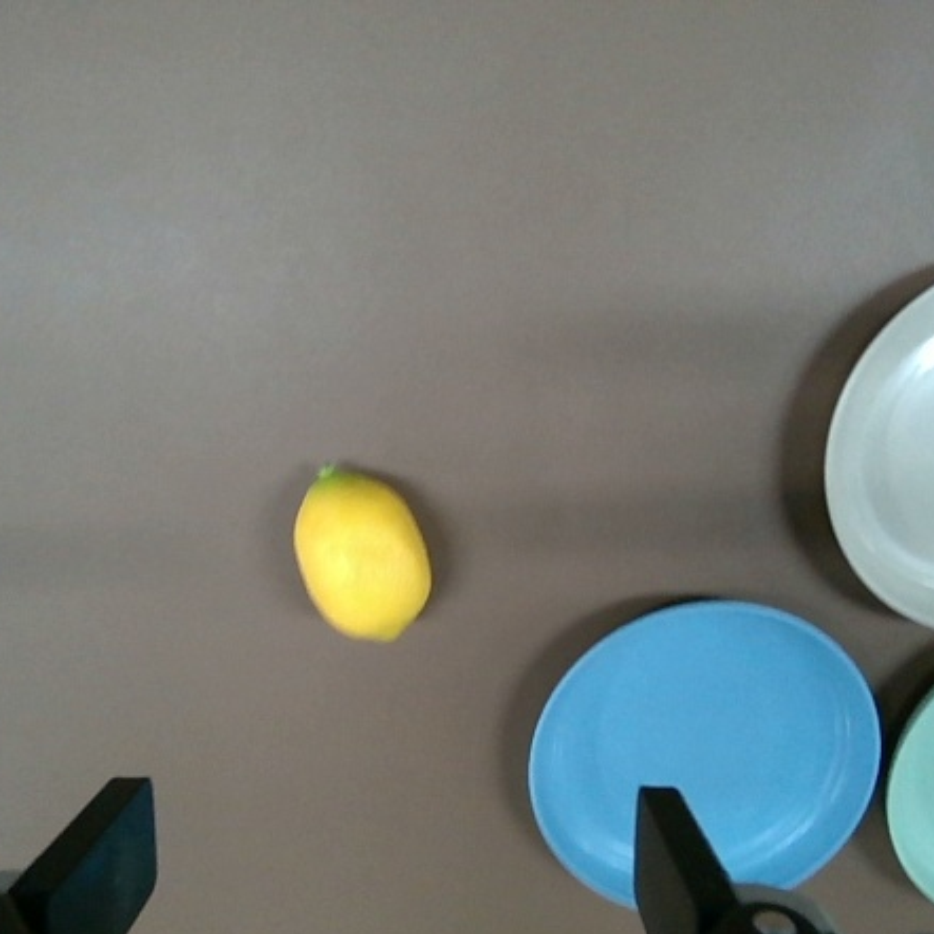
Query: Is the fingertip distance to the lemon at (x=364, y=558) shorter than 96 millimetres? Write 1 for yes and 0 for no.
Result: 0
